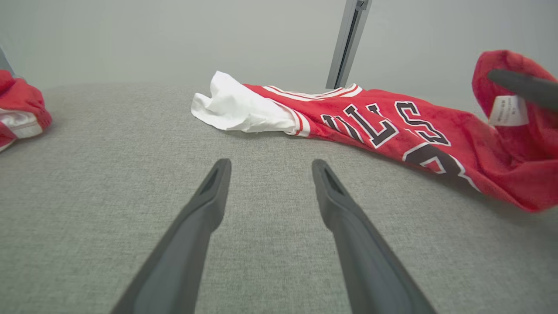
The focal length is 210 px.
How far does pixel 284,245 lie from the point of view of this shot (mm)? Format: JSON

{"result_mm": 146}

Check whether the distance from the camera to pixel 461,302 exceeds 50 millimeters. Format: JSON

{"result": true}

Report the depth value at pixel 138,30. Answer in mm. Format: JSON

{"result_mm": 561}

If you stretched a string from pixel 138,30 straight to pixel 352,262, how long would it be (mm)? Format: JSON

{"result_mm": 733}

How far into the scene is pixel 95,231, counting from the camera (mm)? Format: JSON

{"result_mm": 141}

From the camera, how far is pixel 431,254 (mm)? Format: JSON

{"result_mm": 148}

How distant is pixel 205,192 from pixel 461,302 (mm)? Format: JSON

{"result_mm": 170}

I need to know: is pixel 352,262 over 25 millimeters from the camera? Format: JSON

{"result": true}

